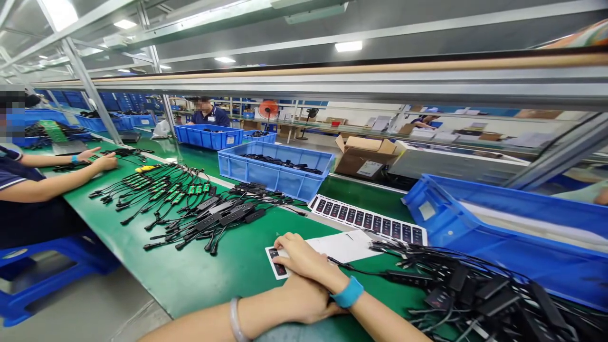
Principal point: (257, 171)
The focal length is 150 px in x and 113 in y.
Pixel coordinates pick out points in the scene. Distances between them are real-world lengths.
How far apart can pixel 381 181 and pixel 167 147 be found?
1919mm

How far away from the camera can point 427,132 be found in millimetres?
3505

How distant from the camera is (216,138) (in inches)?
43.57

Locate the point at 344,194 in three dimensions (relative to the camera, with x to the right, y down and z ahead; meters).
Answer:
(0.516, 0.181, 0.888)

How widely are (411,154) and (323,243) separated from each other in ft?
2.35

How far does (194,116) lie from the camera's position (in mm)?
1942

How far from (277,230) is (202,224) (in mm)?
217

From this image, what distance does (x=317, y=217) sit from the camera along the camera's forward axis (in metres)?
0.50

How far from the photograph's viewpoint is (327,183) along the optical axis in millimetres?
897

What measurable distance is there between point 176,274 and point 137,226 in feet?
0.74

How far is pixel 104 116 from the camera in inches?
40.23

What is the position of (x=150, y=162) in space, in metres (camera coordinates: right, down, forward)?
(-0.643, -0.073, 0.904)

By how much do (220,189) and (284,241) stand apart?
14.69 inches

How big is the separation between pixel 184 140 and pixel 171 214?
41.28 inches

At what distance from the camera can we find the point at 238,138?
1320 mm

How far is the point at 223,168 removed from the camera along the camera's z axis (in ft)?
2.40

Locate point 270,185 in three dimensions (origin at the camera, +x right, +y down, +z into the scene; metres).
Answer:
(0.057, 0.078, 0.645)

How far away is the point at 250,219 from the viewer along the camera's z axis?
1.532 feet
